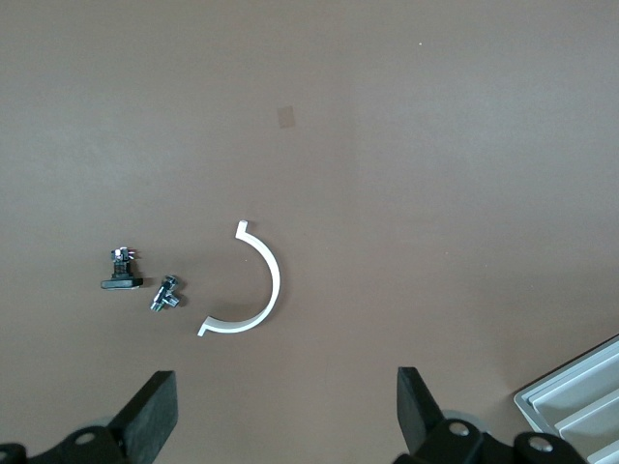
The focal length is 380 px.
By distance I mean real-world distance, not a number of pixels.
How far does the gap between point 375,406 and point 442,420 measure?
0.534 m

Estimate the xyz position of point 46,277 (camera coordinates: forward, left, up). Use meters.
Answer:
(0.591, 0.422, -0.066)

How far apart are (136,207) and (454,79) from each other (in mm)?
502

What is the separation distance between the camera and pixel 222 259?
22.64 inches

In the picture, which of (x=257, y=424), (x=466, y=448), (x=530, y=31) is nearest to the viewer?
(x=466, y=448)

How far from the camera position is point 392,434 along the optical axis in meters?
0.603

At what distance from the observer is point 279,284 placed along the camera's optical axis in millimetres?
570

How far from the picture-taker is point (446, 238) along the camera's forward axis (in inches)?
21.93

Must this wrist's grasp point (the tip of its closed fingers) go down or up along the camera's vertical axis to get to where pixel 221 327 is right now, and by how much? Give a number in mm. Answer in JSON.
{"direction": "down", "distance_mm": 79}

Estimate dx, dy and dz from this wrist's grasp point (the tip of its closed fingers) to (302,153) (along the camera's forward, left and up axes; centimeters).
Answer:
(38.4, 0.5, 18.4)

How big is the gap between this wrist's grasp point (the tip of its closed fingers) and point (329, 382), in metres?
0.465

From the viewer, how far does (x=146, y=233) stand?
1.884 ft

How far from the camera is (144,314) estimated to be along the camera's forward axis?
59.3 cm

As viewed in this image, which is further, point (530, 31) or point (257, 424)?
point (257, 424)

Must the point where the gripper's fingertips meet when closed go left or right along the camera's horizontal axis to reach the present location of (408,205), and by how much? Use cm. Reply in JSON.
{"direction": "right", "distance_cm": 15.2}

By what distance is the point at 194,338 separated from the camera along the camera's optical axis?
59.5 centimetres

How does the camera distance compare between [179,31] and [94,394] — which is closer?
[179,31]

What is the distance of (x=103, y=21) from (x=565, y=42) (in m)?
0.651

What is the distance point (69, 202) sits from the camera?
57.2cm

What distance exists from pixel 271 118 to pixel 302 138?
0.176ft

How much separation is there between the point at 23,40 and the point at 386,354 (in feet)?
2.342

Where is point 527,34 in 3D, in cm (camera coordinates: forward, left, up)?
(51.4, -29.7, 27.9)

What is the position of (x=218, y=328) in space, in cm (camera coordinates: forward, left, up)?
(57.8, 14.6, -14.2)

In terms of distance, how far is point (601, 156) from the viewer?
1.746 ft

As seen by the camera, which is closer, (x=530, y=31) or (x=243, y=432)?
(x=530, y=31)

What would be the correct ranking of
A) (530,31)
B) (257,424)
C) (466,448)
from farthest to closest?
(257,424) → (530,31) → (466,448)

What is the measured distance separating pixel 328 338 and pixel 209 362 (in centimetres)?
19.6
